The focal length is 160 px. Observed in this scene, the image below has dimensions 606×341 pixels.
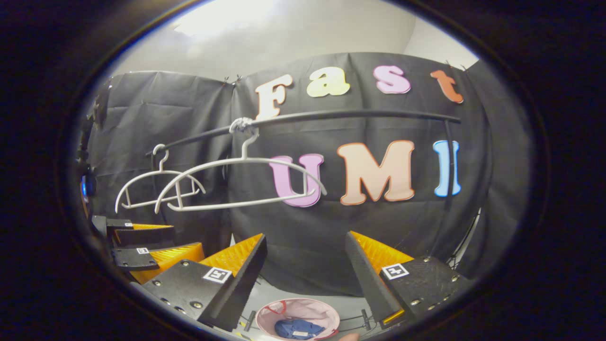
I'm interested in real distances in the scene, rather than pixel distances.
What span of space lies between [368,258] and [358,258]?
0.047 feet

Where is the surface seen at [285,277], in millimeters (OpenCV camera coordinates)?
(-133, 811, 807)

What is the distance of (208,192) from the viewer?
0.763 meters

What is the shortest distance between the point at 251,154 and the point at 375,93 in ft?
2.648

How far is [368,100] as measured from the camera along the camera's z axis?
2.074 feet

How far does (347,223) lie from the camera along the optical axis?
0.676 m

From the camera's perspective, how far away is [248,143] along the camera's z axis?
27.5 centimetres

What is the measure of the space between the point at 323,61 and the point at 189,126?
94.7 centimetres

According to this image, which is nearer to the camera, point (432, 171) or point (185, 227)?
point (432, 171)

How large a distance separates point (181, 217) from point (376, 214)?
38.74 inches

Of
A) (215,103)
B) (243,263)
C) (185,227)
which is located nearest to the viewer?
(243,263)

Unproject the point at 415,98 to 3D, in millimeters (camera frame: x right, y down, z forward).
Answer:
(588, -453, 532)

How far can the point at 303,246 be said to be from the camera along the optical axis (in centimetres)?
75.8

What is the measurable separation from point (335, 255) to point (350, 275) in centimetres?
20.2

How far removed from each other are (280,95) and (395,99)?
2.148 ft

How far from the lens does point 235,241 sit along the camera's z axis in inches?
36.89

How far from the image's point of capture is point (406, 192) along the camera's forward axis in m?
0.569

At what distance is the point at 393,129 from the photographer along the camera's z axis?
1.923 ft

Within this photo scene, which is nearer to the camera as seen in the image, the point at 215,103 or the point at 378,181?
the point at 378,181

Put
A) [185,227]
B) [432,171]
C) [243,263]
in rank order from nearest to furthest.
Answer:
[243,263], [432,171], [185,227]

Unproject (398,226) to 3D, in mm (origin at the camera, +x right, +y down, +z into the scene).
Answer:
(454, 285, 583)

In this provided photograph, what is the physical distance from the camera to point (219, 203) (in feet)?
2.786

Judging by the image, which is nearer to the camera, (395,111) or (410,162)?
(395,111)
